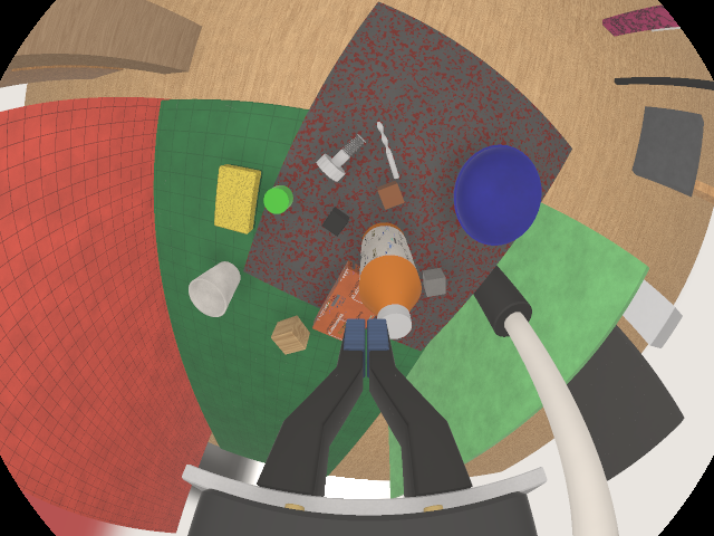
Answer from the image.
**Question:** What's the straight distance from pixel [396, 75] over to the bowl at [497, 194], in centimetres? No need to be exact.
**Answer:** 22 cm.

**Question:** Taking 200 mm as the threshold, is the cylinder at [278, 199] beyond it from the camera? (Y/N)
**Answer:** Y.

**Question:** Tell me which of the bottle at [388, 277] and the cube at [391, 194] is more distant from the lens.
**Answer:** The cube.

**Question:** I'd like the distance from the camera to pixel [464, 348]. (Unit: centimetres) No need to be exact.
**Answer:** 90 cm.

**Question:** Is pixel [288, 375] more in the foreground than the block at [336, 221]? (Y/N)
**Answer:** N.

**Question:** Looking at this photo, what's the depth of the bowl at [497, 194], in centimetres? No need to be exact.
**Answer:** 32 cm.

